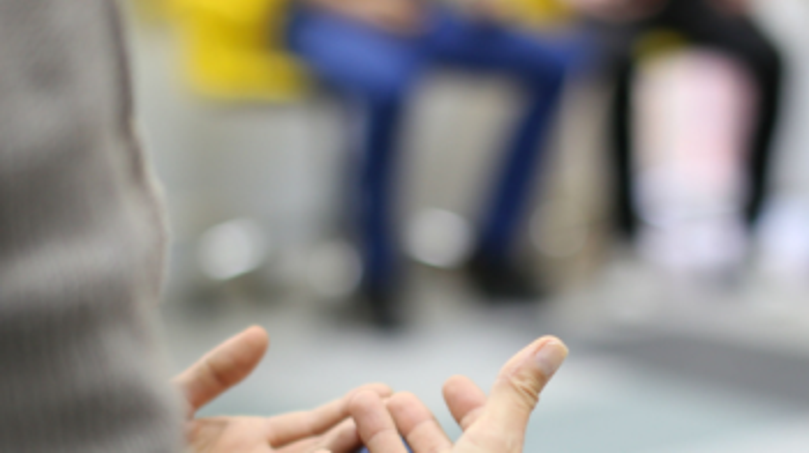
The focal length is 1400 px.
Which one is deeper in the image, pixel (40, 352) or the black shoe near (502, 280)? Answer in a sentence.
Comparing pixel (40, 352) and the black shoe near (502, 280), the more distant object is the black shoe near (502, 280).

What depth would a depth sensor at the camera report for the blue jeans? Answer in a sentence.
In this image, the depth of the blue jeans is roughly 2.59 metres.

Given pixel (306, 172) and pixel (528, 248), return the one farther from the camera. Answer in a sentence.
From the camera's viewpoint, the farther of pixel (306, 172) and pixel (528, 248) is pixel (306, 172).

At what distance from the camera does pixel (183, 119) appear? Answer in a sentence.
From where the picture was taken, pixel (183, 119) is about 3.30 metres away.

Any idea how far the black shoe near (502, 280) is from the blue jeans near (391, 88)? Answer in a sentence.
The distance separating the black shoe near (502, 280) and the blue jeans near (391, 88) is roughly 0.53 metres.

Estimate how far pixel (528, 248) lies from pixel (306, 172) in the physical scene. Answer in a sentence.
Going straight from pixel (306, 172) to pixel (528, 248) covers 0.74 metres.

What's the straight distance from pixel (40, 352) over to pixel (183, 119)? Answer in a sentence.
A straight line from pixel (40, 352) to pixel (183, 119) would be 2.09 metres long.

